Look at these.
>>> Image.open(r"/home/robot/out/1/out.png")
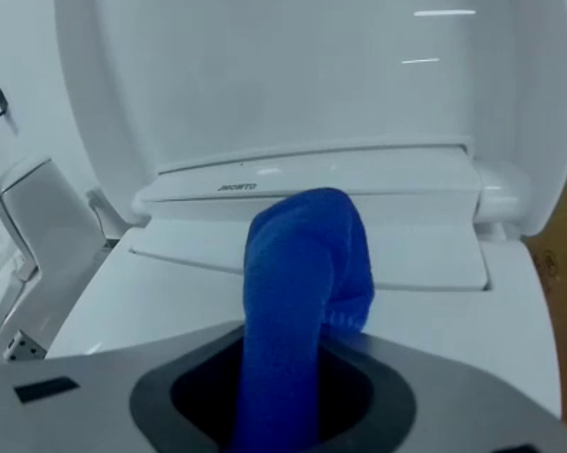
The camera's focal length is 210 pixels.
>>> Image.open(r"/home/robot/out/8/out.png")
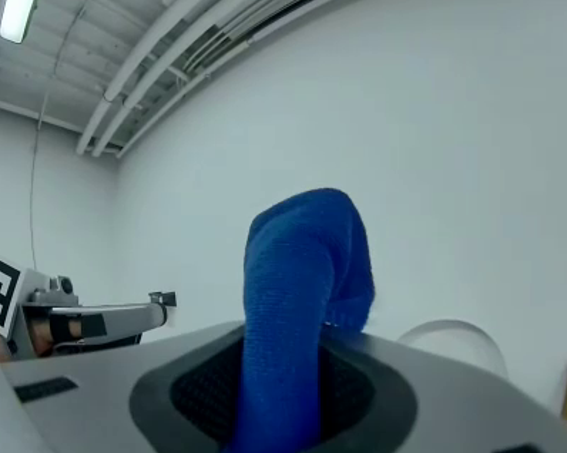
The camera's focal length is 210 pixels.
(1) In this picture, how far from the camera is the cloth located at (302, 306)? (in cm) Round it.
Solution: 8 cm
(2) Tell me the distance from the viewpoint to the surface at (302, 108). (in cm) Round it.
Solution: 90 cm
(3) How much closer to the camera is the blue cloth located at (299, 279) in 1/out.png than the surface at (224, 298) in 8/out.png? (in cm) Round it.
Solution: 96 cm
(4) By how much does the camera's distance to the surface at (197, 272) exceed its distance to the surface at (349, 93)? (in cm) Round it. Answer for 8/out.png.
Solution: 37 cm
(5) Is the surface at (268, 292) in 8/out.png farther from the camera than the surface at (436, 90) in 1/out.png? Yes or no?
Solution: No
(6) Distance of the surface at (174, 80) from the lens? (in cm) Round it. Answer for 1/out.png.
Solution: 16 cm
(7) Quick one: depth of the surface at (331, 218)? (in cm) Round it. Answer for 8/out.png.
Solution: 10 cm
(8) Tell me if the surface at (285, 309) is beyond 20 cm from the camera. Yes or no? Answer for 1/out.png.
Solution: No
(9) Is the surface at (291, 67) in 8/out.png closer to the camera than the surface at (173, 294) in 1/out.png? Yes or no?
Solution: No
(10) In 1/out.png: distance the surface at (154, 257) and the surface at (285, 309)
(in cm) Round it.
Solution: 16 cm
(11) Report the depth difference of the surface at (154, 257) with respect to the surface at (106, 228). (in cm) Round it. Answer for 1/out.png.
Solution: -75 cm
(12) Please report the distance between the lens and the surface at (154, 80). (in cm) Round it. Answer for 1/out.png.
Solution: 16 cm
